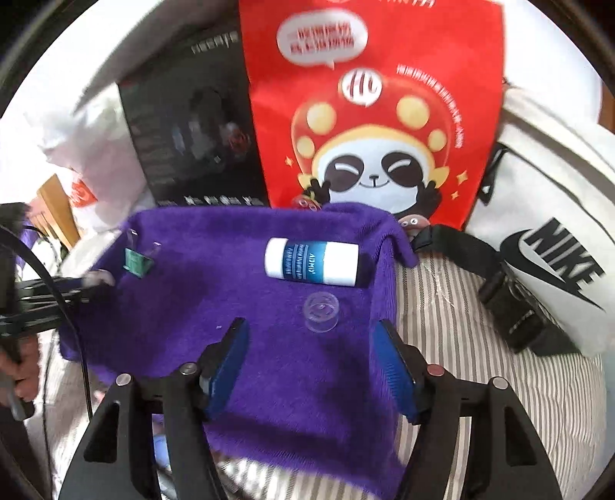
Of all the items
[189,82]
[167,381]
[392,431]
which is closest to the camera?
[167,381]

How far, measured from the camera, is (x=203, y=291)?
0.208 m

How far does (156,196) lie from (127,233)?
3.55 inches

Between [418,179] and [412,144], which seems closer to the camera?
[412,144]

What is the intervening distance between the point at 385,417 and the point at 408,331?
85mm

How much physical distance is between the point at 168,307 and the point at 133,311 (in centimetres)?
5.1

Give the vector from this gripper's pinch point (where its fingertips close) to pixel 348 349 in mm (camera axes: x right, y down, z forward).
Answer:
(25, 28, 35)

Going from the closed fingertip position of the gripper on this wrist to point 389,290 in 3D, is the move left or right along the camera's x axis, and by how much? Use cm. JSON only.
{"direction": "right", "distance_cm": 5.4}

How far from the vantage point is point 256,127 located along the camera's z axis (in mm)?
198

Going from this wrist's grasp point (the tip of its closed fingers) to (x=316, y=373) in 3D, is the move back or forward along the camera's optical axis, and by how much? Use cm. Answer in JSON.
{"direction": "forward", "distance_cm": 2.5}

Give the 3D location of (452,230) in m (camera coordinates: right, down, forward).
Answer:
(0.146, -0.032, 0.213)

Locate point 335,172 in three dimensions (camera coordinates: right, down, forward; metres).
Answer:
(0.022, -0.084, 0.210)

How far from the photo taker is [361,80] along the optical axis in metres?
0.148

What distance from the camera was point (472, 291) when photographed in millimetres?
195

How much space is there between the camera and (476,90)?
122 mm

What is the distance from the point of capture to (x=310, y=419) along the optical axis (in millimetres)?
131

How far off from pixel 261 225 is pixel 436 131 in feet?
0.624

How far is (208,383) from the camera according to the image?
6.6 cm

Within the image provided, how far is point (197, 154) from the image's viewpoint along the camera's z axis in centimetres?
24.3

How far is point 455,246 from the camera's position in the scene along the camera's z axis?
0.209 meters

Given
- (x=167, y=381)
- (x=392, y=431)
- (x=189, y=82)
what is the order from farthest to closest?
(x=189, y=82)
(x=392, y=431)
(x=167, y=381)

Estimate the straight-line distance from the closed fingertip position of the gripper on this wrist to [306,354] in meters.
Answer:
0.048

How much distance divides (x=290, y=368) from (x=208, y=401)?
0.102 meters

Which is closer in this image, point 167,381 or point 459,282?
point 167,381

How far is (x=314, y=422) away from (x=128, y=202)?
39.6cm

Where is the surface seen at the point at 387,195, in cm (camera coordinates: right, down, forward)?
(7.3, -6.5, 21.7)

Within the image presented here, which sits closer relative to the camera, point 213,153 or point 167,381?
point 167,381
